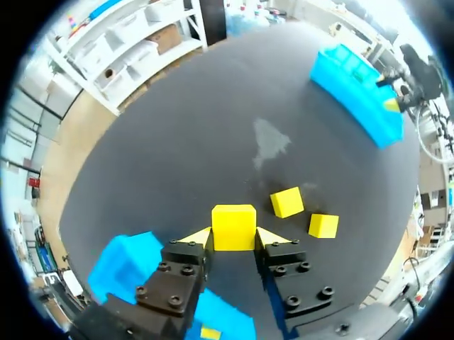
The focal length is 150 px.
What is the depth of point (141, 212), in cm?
18.9
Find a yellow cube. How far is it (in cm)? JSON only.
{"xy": [234, 227], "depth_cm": 10.4}
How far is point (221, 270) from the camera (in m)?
0.175
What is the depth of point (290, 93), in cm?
22.4
